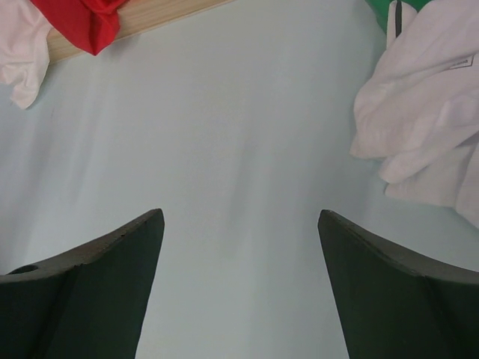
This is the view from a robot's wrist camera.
- Which is closer to the hand's fingertips, the fabric at (416,108) or the red garment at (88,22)?
(A) the fabric
(B) the red garment
- (A)
